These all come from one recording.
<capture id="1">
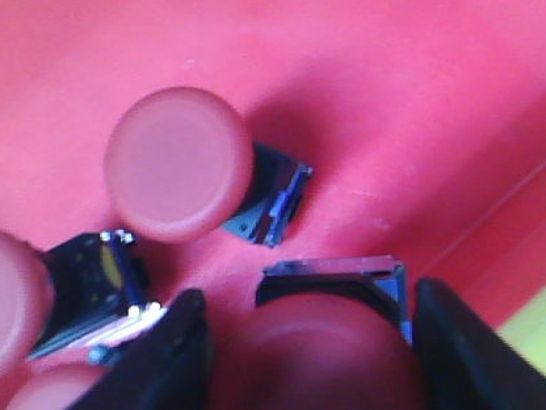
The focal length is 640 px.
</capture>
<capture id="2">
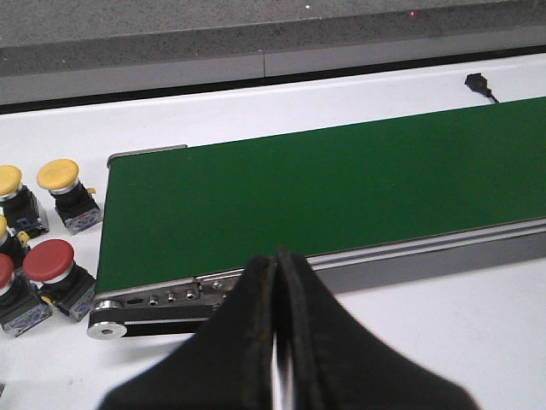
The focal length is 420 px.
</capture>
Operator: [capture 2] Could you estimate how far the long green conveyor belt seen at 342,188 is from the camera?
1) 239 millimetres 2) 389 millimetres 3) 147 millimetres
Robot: 2) 389 millimetres
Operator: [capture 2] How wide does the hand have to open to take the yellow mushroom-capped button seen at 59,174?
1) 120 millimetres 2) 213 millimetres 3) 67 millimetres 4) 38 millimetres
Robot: 4) 38 millimetres
